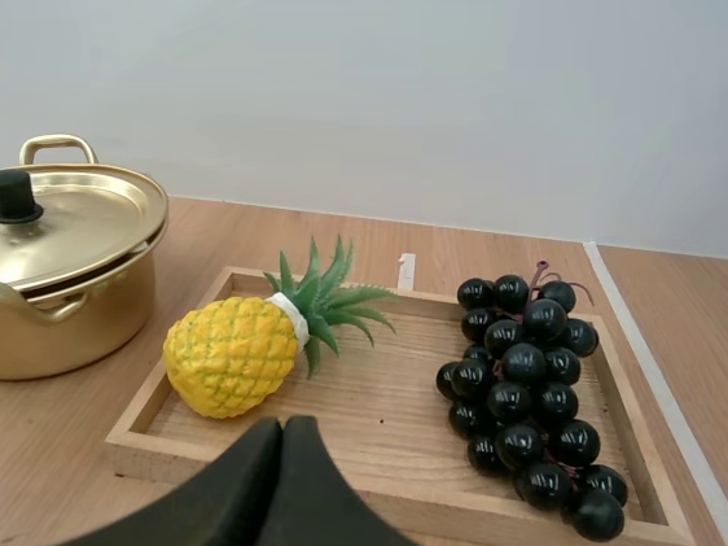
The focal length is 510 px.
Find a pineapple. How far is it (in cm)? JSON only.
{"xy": [231, 350], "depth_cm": 23.4}
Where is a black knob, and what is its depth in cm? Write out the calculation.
Location: (9, 187)
Edge pixels: (7, 170), (18, 222)
Size in the image = sqrt((18 - 7)^2 + (222 - 170)^2) = 53 px
Physical size: about 3.0 cm
Depth = focal length * physical size / size in the image = 510 * 3.0 / 53 = 28.9 cm
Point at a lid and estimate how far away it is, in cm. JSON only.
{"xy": [33, 226], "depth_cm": 28.8}
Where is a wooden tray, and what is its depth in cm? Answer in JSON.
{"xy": [375, 401], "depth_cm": 28.3}
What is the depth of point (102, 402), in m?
0.285
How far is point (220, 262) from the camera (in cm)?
41.0
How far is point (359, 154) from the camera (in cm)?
45.1
